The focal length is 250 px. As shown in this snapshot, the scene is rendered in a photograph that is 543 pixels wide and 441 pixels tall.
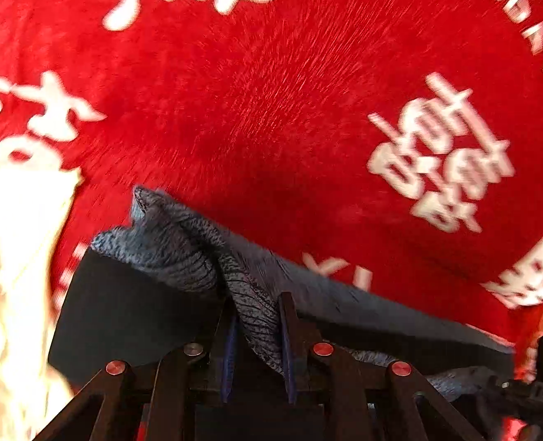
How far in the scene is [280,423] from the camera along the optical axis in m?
0.147

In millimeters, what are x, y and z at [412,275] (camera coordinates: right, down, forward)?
(196, 73, 311)

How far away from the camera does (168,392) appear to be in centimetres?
5.8

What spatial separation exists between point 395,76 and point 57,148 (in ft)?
1.140

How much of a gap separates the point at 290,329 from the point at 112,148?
0.253m

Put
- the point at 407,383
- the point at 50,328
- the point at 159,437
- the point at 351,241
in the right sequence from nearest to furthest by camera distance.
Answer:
1. the point at 159,437
2. the point at 407,383
3. the point at 50,328
4. the point at 351,241

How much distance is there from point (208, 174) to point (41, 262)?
0.191 meters

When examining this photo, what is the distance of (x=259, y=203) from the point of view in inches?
10.72

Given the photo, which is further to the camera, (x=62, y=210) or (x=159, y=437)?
(x=62, y=210)

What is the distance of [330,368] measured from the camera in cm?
7.2

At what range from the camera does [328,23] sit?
0.464 ft

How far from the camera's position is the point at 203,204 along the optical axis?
24.7 cm

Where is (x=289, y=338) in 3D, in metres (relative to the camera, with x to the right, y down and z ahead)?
(0.007, 0.044, 0.088)

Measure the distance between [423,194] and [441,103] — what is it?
10.7 cm

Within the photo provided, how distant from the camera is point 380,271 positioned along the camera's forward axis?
29.4cm

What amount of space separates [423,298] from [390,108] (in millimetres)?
258

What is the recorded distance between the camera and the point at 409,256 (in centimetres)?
32.0

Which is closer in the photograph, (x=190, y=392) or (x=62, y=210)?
(x=190, y=392)

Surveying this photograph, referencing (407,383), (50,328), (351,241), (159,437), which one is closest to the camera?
(159,437)

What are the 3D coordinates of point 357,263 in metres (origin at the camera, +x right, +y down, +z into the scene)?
(0.102, 0.050, 0.289)

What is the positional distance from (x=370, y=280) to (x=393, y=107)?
0.195 metres

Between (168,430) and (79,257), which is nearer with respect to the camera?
(168,430)

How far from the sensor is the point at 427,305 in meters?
0.299
